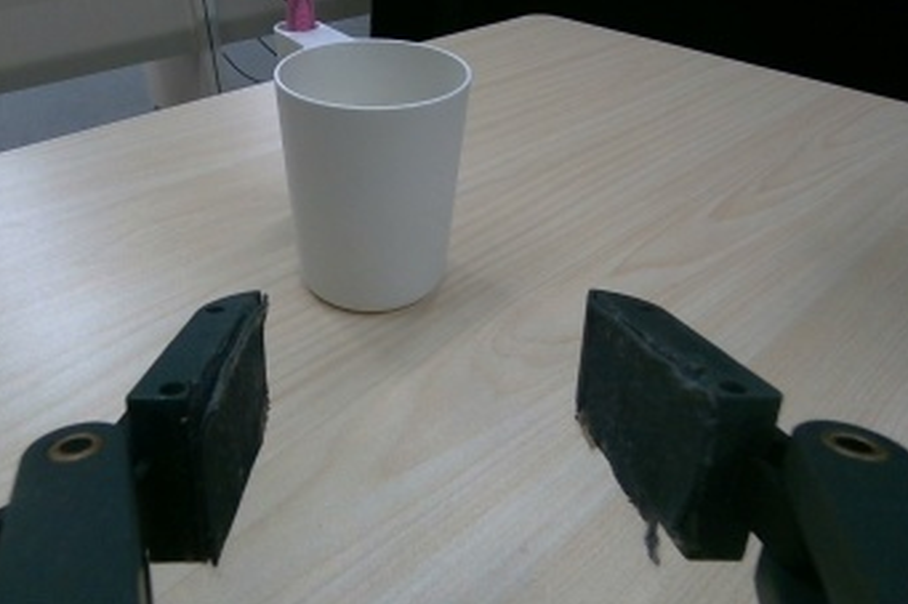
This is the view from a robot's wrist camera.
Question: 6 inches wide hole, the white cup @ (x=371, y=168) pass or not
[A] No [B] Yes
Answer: B

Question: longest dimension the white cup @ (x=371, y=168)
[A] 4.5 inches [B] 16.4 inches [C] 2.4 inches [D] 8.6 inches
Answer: A

